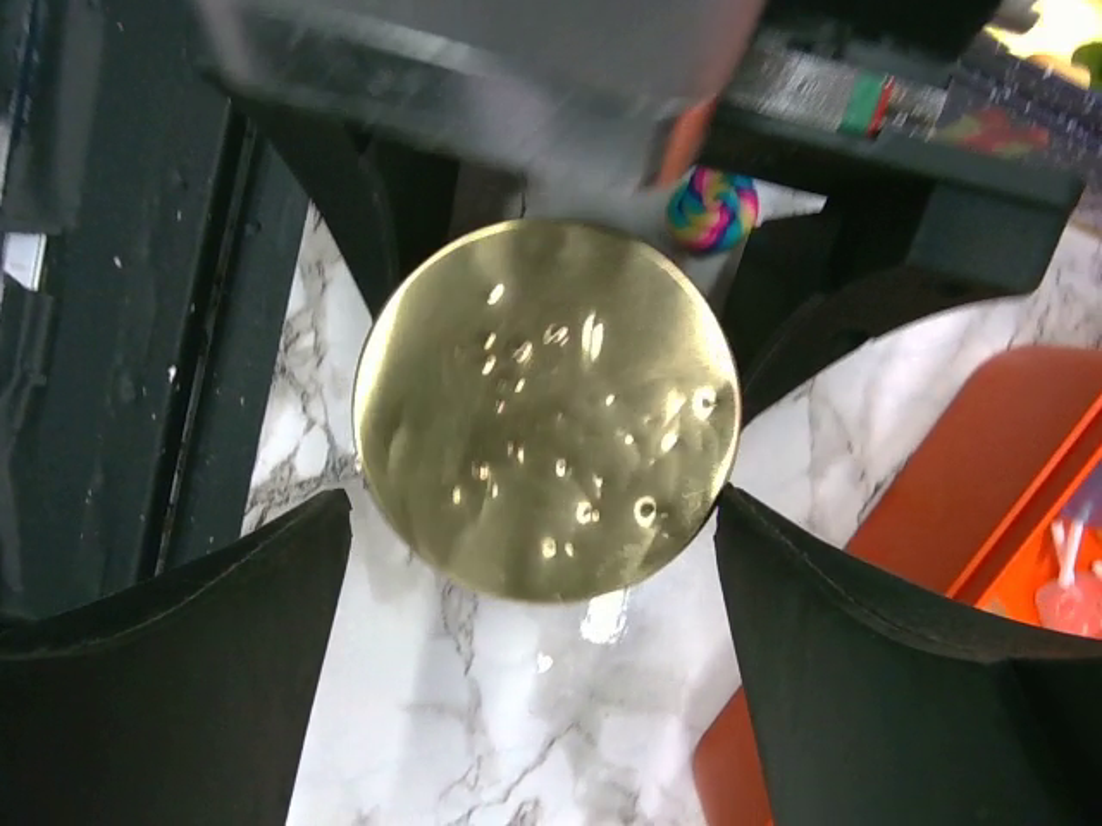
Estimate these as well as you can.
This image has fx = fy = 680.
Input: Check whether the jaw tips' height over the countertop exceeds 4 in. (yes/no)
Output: No
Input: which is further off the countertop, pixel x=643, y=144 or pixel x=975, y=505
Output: pixel x=643, y=144
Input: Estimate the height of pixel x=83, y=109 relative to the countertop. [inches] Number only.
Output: 0.0
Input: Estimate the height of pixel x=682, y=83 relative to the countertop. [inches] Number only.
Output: 6.2
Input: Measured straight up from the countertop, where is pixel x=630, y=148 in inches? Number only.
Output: 6.0
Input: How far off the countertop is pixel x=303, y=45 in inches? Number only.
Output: 6.1
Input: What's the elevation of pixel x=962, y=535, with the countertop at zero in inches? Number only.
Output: 1.6
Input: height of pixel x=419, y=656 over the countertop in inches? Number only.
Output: 0.0
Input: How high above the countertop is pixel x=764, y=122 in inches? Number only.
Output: 4.2
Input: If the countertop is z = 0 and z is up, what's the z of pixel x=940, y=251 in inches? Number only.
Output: 4.2
